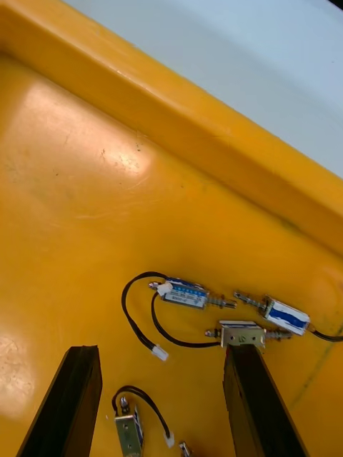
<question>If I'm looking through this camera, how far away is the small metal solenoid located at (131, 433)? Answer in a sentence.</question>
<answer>The distance from the camera to the small metal solenoid located at (131, 433) is 7.3 in.</answer>
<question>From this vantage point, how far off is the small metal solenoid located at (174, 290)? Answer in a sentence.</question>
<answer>The depth of the small metal solenoid located at (174, 290) is 7.2 in.</answer>
